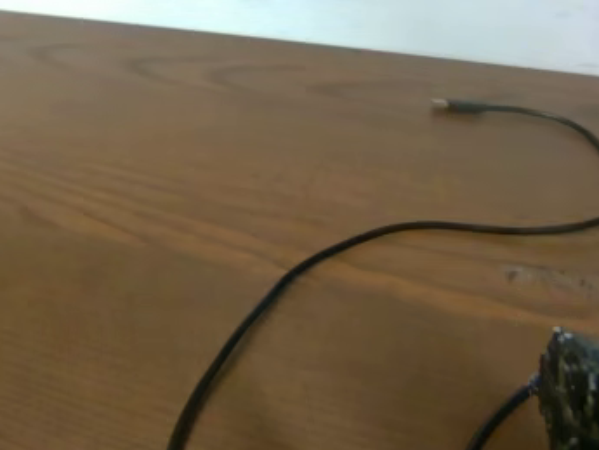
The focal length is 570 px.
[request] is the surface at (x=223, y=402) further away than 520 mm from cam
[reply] nope
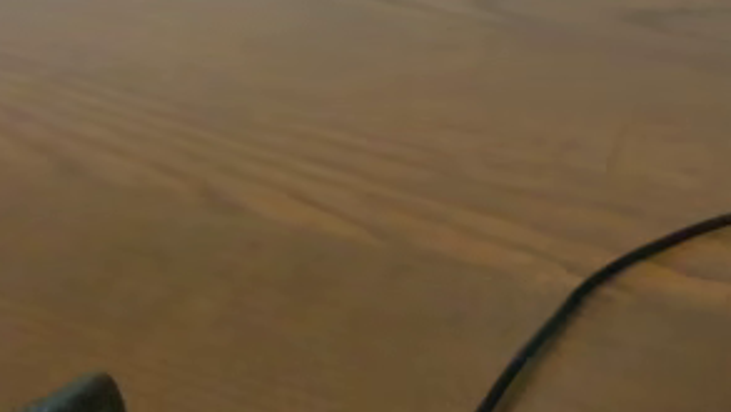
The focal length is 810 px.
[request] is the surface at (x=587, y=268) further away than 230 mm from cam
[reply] yep
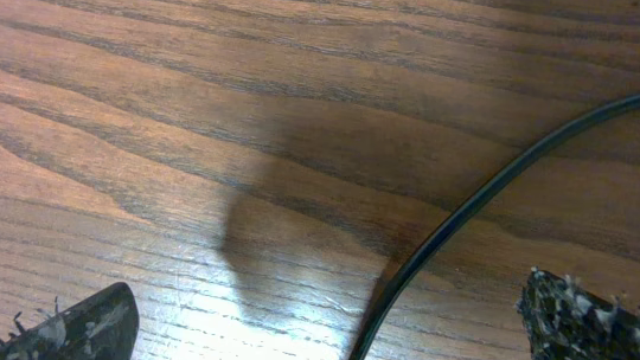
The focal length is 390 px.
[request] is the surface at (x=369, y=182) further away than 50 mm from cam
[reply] yep
